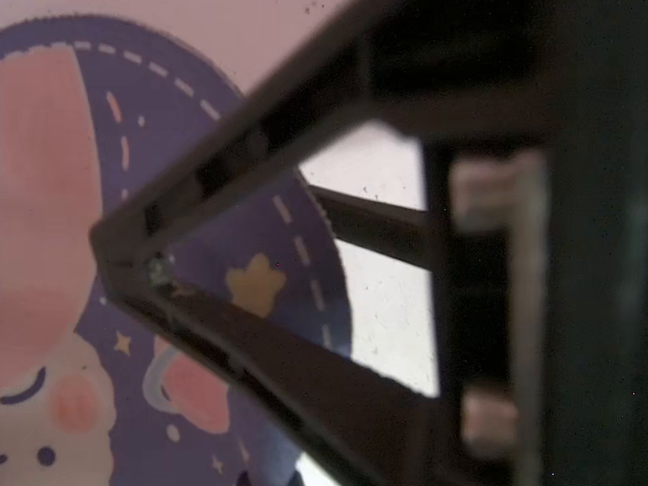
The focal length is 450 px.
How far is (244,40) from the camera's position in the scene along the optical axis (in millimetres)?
176

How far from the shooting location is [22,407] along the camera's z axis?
4.37 inches

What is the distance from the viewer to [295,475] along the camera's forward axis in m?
0.092

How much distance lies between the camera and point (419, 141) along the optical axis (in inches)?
2.08

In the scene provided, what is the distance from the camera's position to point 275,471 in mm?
91

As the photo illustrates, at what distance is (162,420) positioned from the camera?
11.0 cm

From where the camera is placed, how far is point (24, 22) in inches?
5.21

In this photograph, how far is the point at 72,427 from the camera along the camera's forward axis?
0.114 m
